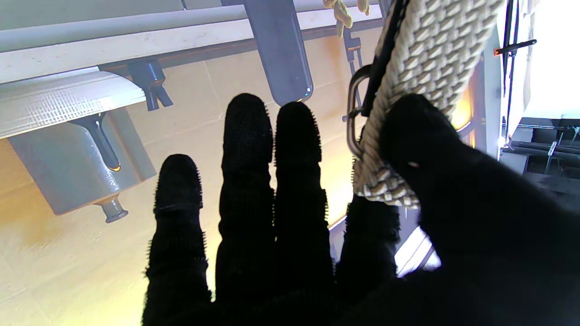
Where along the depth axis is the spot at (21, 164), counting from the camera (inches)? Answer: 9.3 inches
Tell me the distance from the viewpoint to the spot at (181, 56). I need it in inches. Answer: 12.1 inches
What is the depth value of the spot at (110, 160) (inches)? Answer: 10.9 inches
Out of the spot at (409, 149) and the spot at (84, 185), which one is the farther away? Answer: The spot at (84, 185)
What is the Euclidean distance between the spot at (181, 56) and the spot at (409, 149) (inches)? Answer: 12.6 inches
